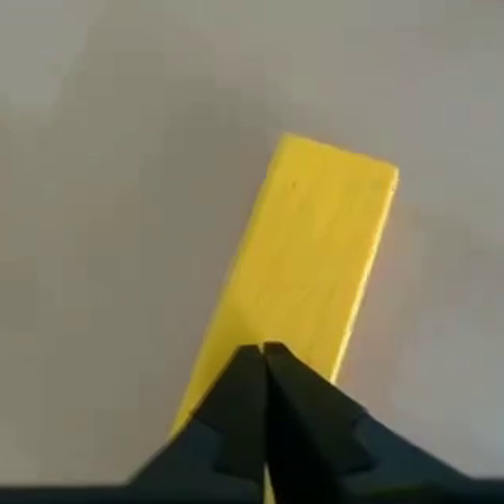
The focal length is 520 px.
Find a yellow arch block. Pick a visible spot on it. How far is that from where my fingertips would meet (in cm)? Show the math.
Where the fingertips would meet: at (262, 372), depth ≈ 10.9 cm
Yellow arch block: at (308, 244), depth ≈ 10.9 cm
Ahead = object depth - fingertip depth = 10.9 - 10.9 = 0.0 cm
Right of the fingertips ≈ 1.0 cm
Down from the fingertips ≈ -2.7 cm
Total distance = sqrt(ahead^2 + right^2 + down^2) = sqrt(0.0^2 + 1.0^2 + (-2.7)^2) = 2.9 cm
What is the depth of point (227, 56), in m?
0.126
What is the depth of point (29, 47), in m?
0.130
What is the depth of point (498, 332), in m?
0.106
